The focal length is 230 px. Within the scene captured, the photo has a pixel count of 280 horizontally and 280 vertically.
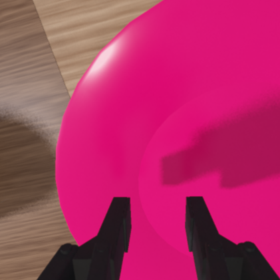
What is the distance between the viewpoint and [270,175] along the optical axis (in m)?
0.156

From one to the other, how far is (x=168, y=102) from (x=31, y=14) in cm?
9.7

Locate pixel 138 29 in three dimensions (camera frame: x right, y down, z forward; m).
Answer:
(0.000, -0.060, 0.124)

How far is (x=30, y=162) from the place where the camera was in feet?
0.597

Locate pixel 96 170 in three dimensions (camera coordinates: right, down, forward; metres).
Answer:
(-0.030, 0.021, 0.163)

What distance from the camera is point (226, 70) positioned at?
0.435 feet

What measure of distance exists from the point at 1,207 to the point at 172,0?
201mm

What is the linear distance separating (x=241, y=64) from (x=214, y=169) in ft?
0.237

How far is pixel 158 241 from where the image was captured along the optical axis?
18.8 centimetres

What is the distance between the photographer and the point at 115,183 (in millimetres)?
169

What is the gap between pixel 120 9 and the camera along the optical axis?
0.136 m

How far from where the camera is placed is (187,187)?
0.550 feet

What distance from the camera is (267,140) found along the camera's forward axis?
0.147 meters

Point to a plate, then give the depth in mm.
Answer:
(233, 132), 148 mm
